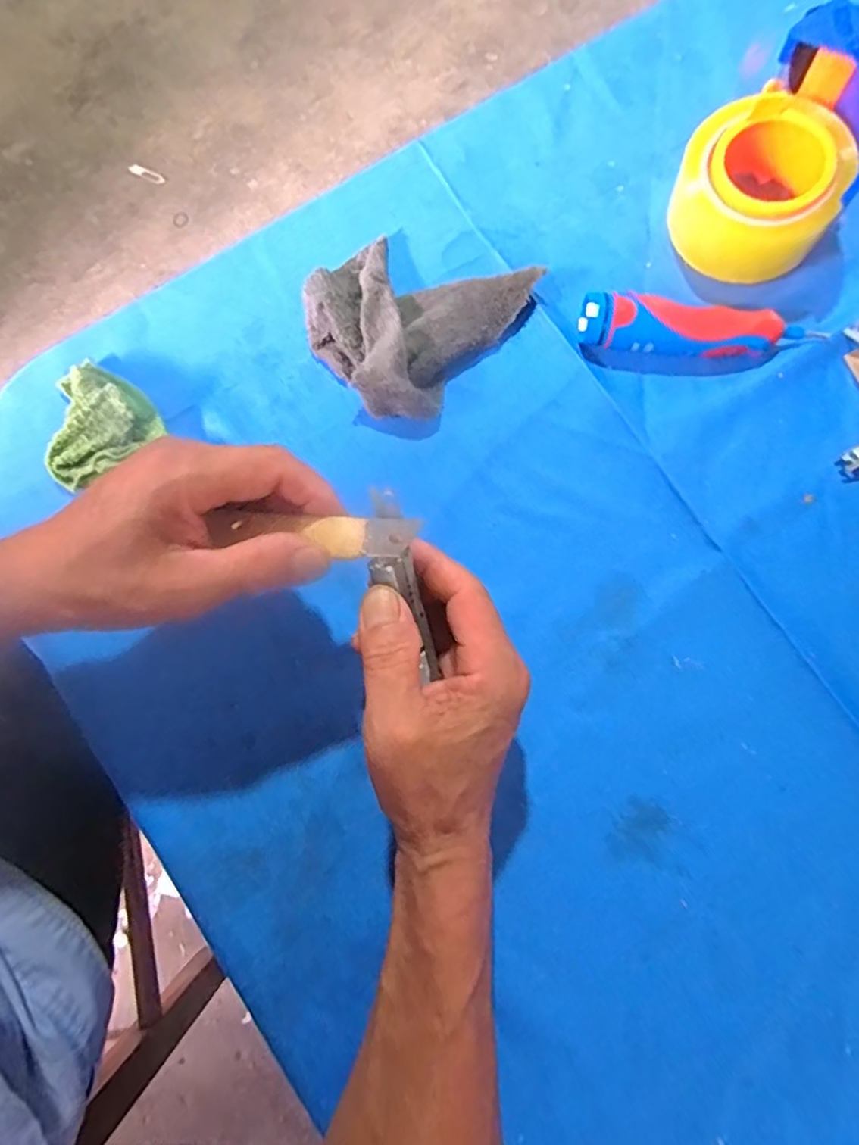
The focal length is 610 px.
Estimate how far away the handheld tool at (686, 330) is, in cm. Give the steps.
Edges: (579, 316), (825, 338)
Actual span across the view ≈ 16.2 cm
Span in the image = √((825 − 579)² + (338 − 316)²) = 247 px
Depth = focal length × actual span ÷ span in the image = 610 × 16.2 ÷ 247 = 40.0 cm
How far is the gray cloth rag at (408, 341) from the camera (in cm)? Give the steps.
Edges: (302, 303), (533, 303)
Actual span across the view ≈ 15.2 cm
Span in the image = 533 − 302 = 231 px
Depth = focal length × actual span ÷ span in the image = 610 × 15.2 ÷ 231 = 40.1 cm
